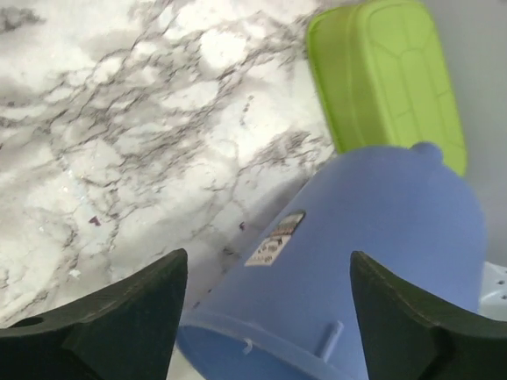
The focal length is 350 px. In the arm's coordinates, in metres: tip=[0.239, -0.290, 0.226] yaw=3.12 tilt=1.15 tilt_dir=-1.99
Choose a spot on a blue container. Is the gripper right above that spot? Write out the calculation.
Blue container: pixel (274, 338)
Going straight down, the gripper lands at: (121, 258)
Gap right in the picture ≈ 0.035 m
Gap up in the picture ≈ -0.045 m
Picture right, in the arm's axes = (cos(yaw), sin(yaw)) = (cos(3.12), sin(3.12)) = (-1.000, 0.022)
Picture up, in the arm's axes = (-sin(yaw), cos(yaw)) = (-0.022, -1.000)
Move = gap right × picture right + gap up × picture up = 0.035 × (-1.000, 0.022) + (-0.045) × (-0.022, -1.000) = (-0.034, 0.046) m
New position = tip + move = (0.239, -0.290) + (-0.034, 0.046) = (0.205, -0.244) m
Length of the move = √((-0.034)² + 0.046²) = 0.057 m
Lined up (within 0.02 m)? 0.057 ≥ 0.02, so no
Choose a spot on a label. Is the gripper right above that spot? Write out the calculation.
Label: pixel (275, 241)
Going straight down, the gripper lands at: (121, 258)
Gap right in the picture ≈ 0.081 m
Gap up in the picture ≈ 0.014 m
Picture right, in the arm's axes = (cos(yaw), sin(yaw)) = (cos(3.12), sin(3.12)) = (-1.000, 0.022)
Picture up, in the arm's axes = (-sin(yaw), cos(yaw)) = (-0.022, -1.000)
Move = gap right × picture right + gap up × picture up = 0.081 × (-1.000, 0.022) + 0.014 × (-0.022, -1.000) = (-0.081, -0.012) m
New position = tip + move = (0.239, -0.290) + (-0.081, -0.012) = (0.158, -0.302) m
Length of the move = √((-0.081)² + (-0.012)²) = 0.082 m
Lined up (within 0.02 m)? 0.082 ≥ 0.02, so no
